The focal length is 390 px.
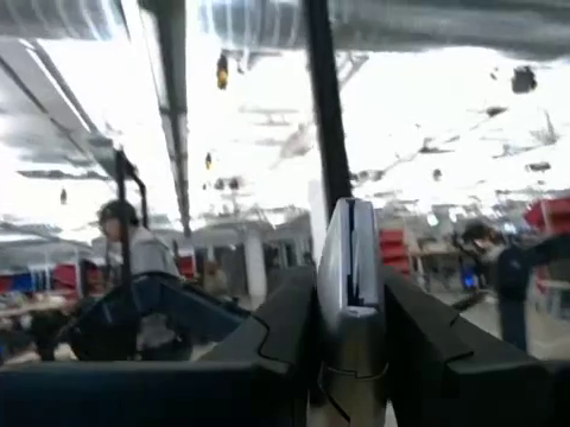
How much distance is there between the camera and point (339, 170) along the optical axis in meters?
0.564

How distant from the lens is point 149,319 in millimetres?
475

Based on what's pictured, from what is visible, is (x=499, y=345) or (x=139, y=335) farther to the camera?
(x=139, y=335)

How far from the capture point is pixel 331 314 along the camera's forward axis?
0.247ft

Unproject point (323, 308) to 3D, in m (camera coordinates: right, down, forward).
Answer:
(0.008, 0.020, 0.080)

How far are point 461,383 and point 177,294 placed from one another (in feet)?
1.469

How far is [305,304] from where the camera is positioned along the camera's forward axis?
0.260 ft

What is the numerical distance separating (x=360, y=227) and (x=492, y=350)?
0.032m

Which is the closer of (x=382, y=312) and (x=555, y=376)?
(x=555, y=376)

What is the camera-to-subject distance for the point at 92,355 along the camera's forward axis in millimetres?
472

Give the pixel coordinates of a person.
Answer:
(150, 252)

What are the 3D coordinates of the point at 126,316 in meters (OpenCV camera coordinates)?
(-0.188, 0.122, 0.467)

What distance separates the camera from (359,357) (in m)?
0.073

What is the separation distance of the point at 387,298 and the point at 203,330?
1.339 feet

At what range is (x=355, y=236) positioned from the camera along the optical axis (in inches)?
3.01

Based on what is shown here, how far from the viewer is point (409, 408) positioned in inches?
2.75
